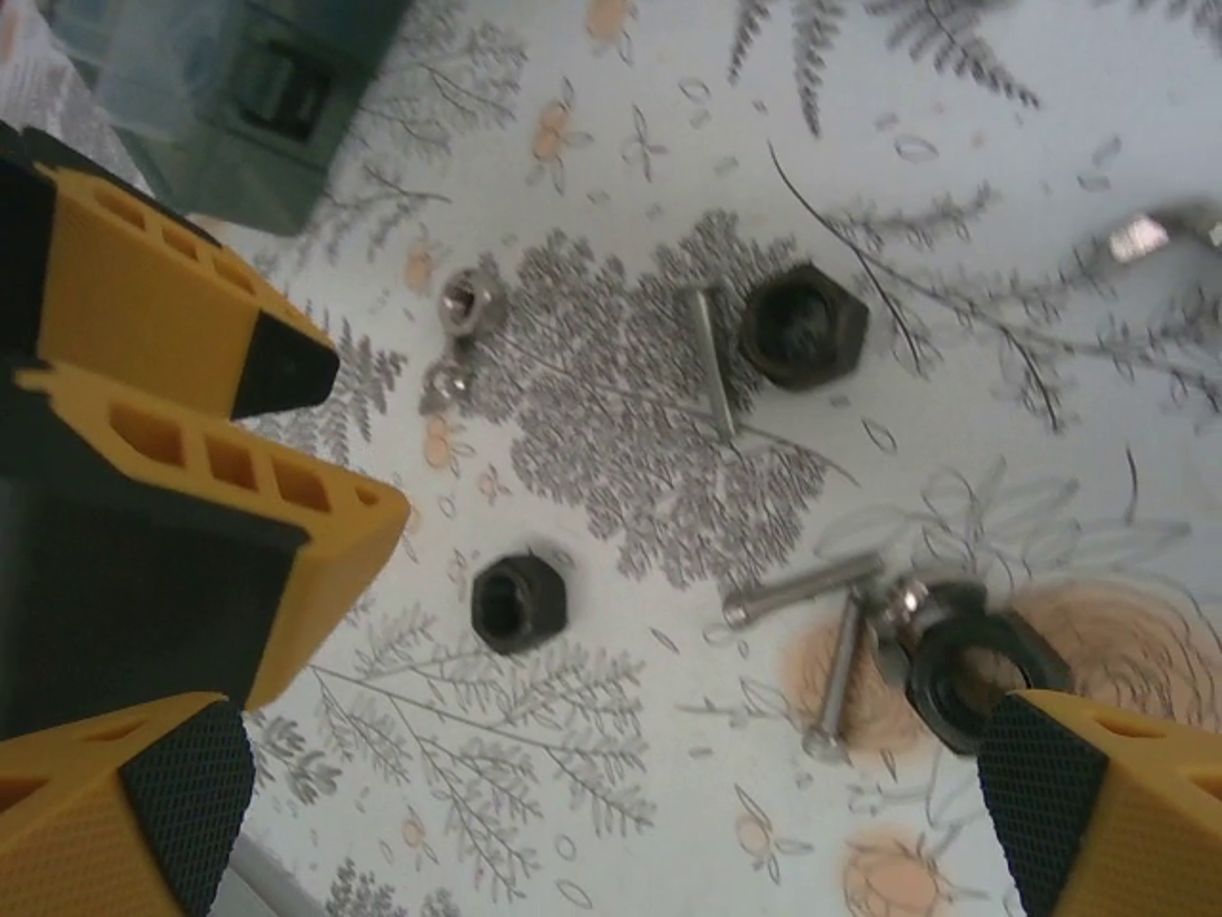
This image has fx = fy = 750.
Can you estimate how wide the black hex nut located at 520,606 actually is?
~2.6 centimetres
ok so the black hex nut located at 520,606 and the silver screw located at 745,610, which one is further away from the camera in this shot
the black hex nut
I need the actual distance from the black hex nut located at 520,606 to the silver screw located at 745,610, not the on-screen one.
~7.0 centimetres
